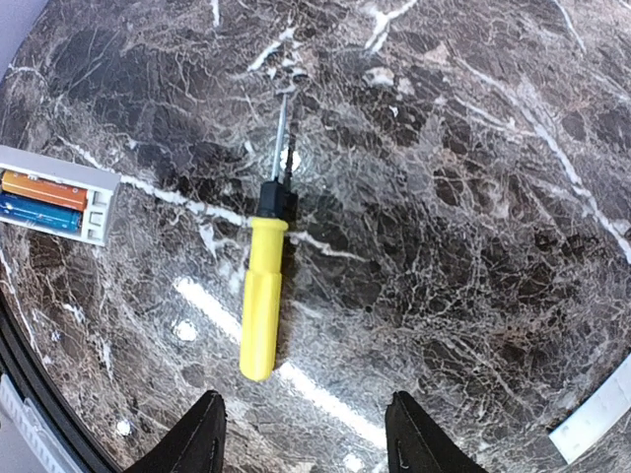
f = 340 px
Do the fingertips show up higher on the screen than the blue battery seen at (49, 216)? no
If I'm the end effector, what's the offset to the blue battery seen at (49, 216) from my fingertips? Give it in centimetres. 11.8 cm left, 4.2 cm up and 5.4 cm forward
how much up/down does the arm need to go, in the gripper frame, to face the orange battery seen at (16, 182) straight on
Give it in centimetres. 6.1 cm up
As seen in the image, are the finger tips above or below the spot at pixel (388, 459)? above
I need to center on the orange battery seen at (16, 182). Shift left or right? left
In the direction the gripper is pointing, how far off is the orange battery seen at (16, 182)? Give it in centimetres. 5.1 cm
